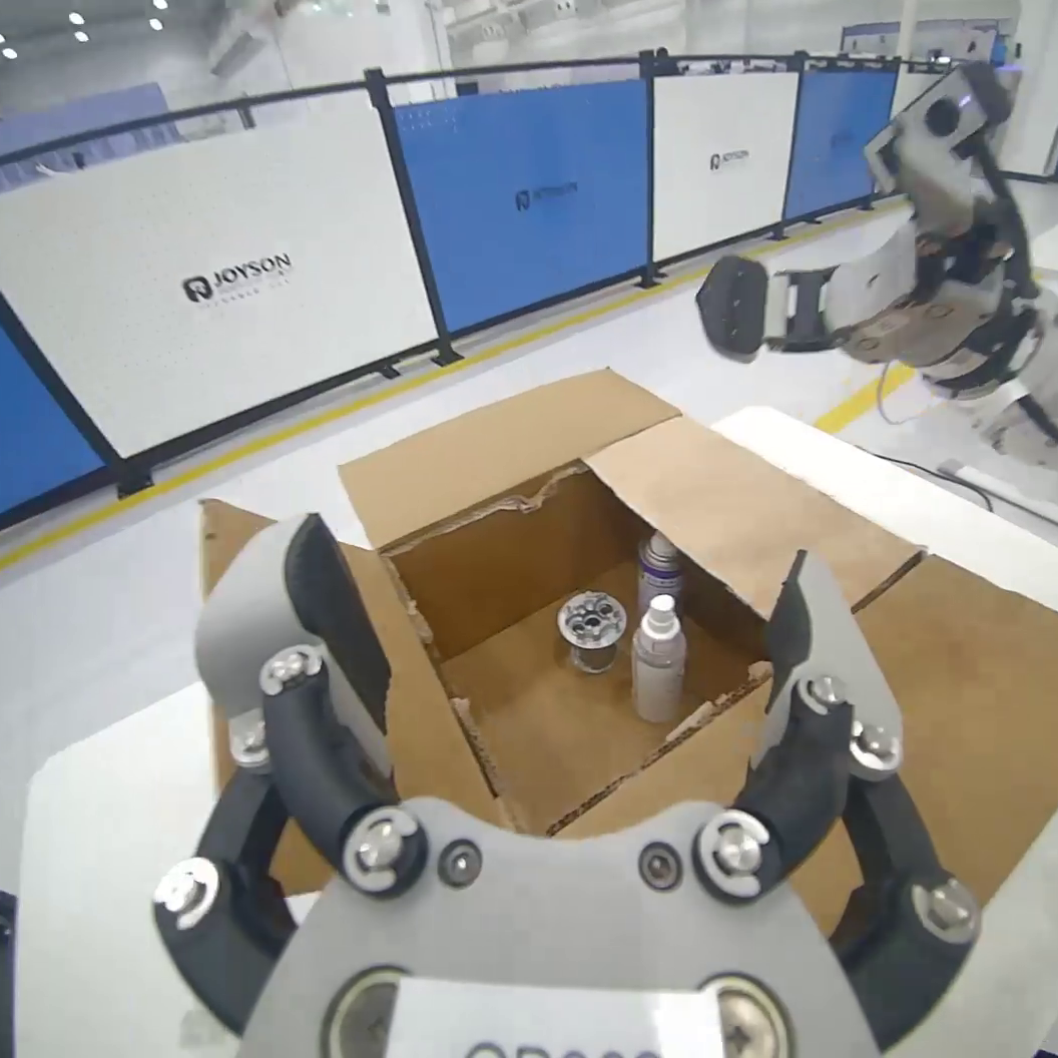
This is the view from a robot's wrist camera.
From the camera's viewpoint, the farther of the spray bottle at 659,658 and the metal cap at 590,626 is the metal cap.
In camera coordinates, the can at 659,563 has a depth of 15.5 inches.
The metal cap at 590,626 has a width of 2.3 inches.
The vector from the metal cap at 590,626 to the spray bottle at 659,658 has a length of 3.5 inches.
